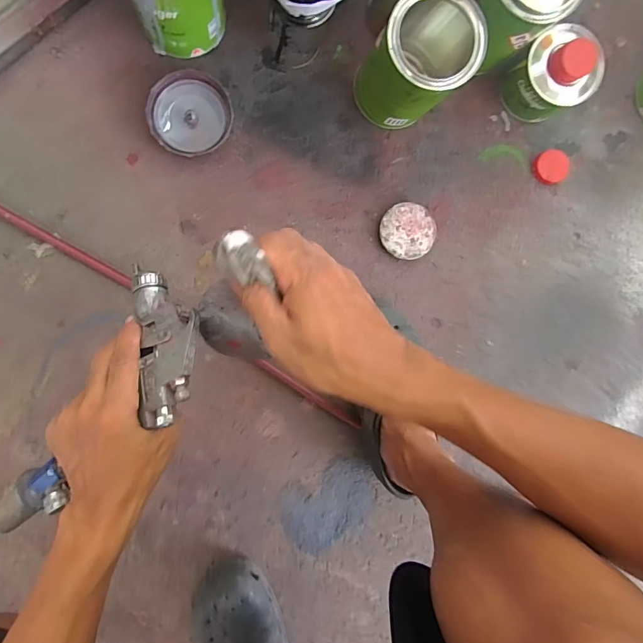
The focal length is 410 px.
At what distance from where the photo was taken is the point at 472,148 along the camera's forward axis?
58.4cm

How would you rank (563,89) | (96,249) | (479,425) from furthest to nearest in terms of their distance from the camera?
(563,89) > (96,249) > (479,425)

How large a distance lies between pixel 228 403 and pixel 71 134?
418 millimetres

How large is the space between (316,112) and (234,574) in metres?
0.635

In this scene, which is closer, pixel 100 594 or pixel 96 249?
pixel 100 594

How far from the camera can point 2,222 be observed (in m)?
0.470

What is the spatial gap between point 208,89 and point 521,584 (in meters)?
0.553

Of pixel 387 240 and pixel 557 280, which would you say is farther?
pixel 557 280

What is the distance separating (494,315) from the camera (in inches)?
24.40

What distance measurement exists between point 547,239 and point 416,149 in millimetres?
234

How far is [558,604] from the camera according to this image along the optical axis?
21.9cm

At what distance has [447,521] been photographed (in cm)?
35.8

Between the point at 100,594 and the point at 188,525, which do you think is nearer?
the point at 100,594

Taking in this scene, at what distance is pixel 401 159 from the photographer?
1.866ft

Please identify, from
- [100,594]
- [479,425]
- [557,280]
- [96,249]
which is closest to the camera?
[479,425]

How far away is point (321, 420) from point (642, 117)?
0.647 metres

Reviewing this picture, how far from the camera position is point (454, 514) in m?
0.355

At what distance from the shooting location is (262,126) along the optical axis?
52.4 cm

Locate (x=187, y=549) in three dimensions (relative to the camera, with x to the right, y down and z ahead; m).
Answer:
(-0.192, 0.317, 0.588)

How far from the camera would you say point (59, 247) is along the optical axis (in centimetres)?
49.1

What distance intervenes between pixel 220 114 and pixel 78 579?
49.7cm

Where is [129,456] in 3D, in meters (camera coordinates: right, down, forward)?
(-0.147, 0.101, 0.305)

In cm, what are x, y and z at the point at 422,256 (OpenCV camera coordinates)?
(13.7, -9.5, 57.9)
